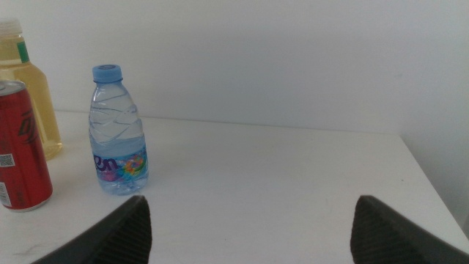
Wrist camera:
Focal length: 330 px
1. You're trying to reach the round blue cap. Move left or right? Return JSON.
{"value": "left"}
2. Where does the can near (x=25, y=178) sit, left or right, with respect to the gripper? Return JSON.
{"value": "left"}
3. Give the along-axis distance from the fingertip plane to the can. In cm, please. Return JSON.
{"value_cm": 24.6}
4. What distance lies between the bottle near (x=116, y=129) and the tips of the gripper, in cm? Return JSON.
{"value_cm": 31.9}
